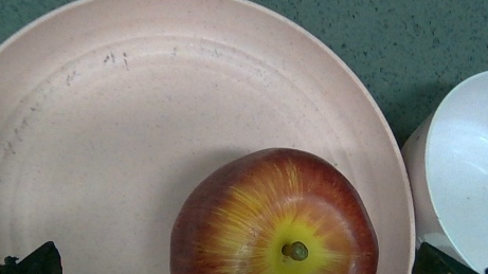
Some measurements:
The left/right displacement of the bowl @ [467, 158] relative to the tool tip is 15.6 cm right.
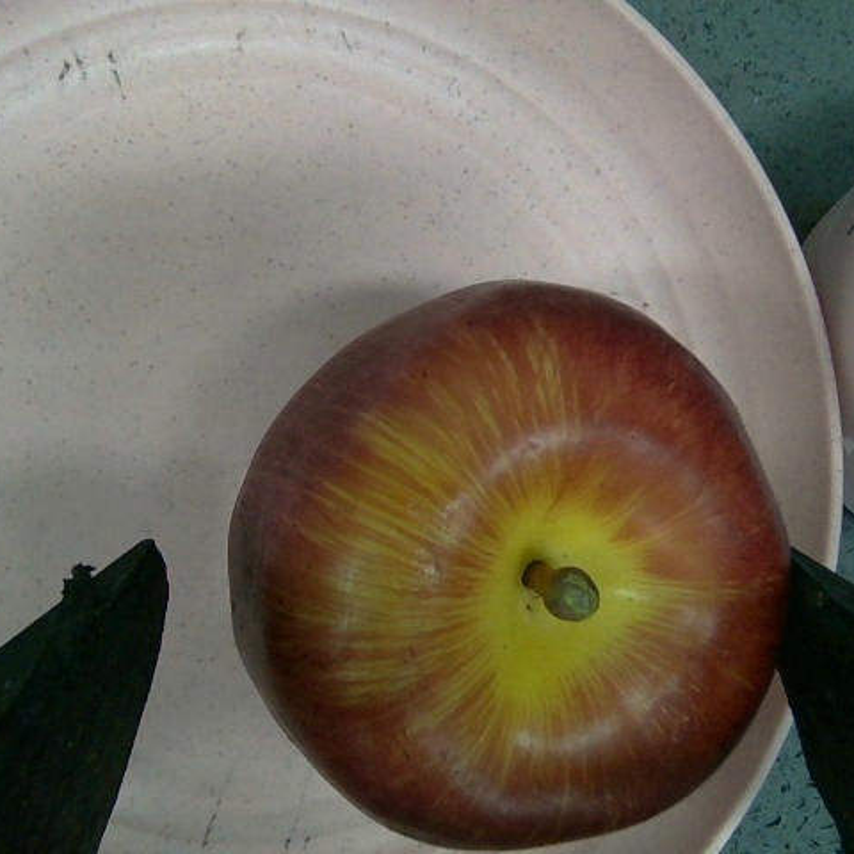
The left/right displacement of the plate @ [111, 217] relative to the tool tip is 6.9 cm left.
